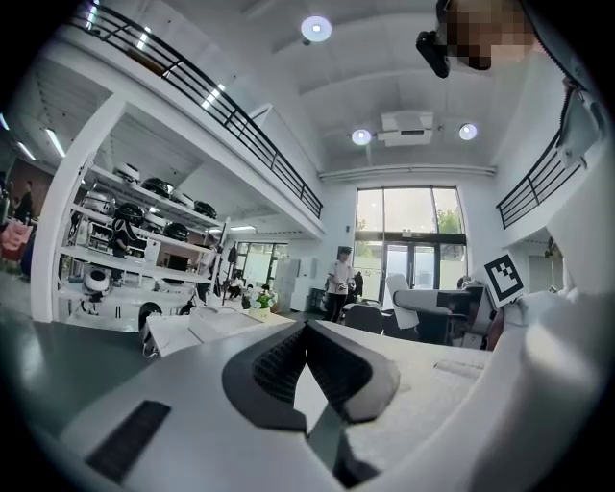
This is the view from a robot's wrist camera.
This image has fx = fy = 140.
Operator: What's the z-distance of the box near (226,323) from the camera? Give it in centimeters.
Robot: 44.9 centimeters
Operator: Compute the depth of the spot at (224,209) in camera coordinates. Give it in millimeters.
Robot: 3802 millimeters
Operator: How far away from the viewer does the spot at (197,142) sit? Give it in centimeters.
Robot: 136.3 centimeters
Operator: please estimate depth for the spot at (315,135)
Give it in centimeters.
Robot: 427.3 centimeters
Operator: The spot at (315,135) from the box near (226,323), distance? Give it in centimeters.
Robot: 568.7 centimeters
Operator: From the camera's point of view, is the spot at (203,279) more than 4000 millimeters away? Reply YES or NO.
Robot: NO
